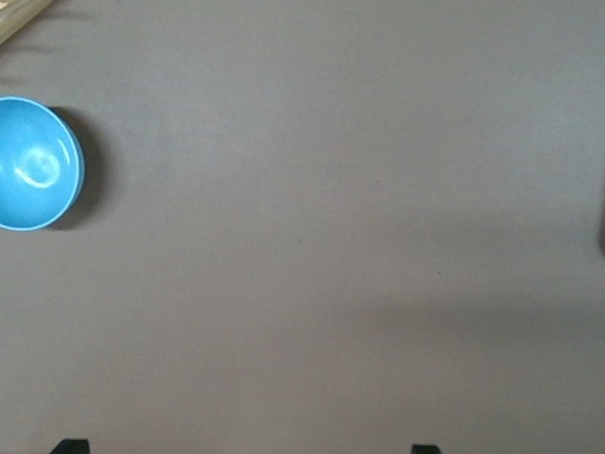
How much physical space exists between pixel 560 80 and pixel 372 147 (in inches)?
7.95

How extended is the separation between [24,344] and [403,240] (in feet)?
1.479

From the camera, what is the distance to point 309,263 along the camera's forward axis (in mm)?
595

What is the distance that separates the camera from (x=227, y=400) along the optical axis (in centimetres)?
61.3

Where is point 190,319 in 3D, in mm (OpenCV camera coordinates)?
(-127, 105, 604)

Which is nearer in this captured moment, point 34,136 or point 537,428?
point 34,136

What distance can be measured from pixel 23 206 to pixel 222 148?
0.735 feet

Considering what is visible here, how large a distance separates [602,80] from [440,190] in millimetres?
195

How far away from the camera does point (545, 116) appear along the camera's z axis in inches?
22.64

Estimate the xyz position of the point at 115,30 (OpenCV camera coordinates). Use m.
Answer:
(-0.196, -0.205, 0.574)

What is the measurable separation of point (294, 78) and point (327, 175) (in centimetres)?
10.5

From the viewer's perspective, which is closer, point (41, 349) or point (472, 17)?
point (472, 17)

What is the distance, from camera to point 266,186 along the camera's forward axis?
0.587 m

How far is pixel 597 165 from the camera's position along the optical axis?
57.9 centimetres

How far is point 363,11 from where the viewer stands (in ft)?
1.864

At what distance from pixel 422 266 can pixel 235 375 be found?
9.60 inches

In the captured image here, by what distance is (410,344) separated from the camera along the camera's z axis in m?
0.601

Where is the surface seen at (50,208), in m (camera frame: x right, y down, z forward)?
(-0.267, -0.019, 0.567)

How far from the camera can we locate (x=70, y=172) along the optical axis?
0.568 metres

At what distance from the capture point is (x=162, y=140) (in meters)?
0.585

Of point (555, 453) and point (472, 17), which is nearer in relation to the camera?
point (472, 17)
